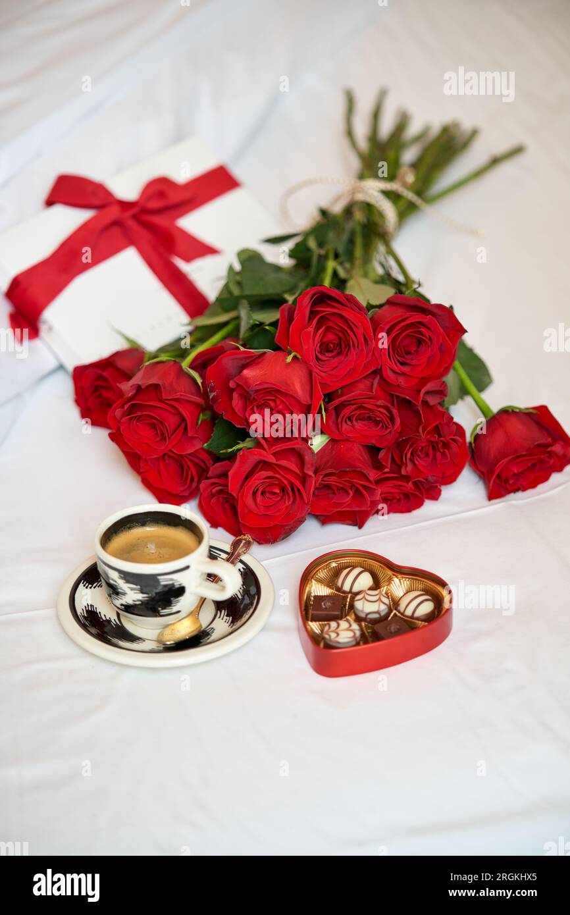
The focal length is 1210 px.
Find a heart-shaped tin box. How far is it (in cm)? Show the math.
Pixel: (368, 636)
Edges: (298, 617), (450, 610)
Apparent size = √((450 − 298)² + (617 − 610)²) = 152 px
Actual size ≈ 9.9 cm
Distance = focal length × actual size ÷ apparent size = 1210 × 9.9 ÷ 152 = 78.8 cm
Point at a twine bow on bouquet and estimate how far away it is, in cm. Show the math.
Pixel: (374, 199)
Edges: (290, 187), (480, 230)
Apparent size = √((480 − 290)² + (230 − 187)²) = 195 px
Actual size ≈ 18.9 cm
Distance = focal length × actual size ÷ apparent size = 1210 × 18.9 ÷ 195 = 117.3 cm
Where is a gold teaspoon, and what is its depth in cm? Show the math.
Pixel: (193, 616)
Edges: (168, 644), (249, 535)
Apparent size = √((249 − 168)² + (644 − 535)²) = 136 px
Actual size ≈ 9.0 cm
Distance = focal length × actual size ÷ apparent size = 1210 × 9.0 ÷ 136 = 80.1 cm
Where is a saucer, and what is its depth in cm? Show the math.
Pixel: (140, 642)
Edges: (61, 624), (270, 611)
Apparent size = √((270 − 61)² + (624 − 611)²) = 209 px
Actual size ≈ 13.9 cm
Distance = focal length × actual size ÷ apparent size = 1210 × 13.9 ÷ 209 = 80.5 cm
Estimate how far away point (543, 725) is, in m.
0.75
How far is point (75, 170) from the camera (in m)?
1.17
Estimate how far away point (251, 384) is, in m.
0.81
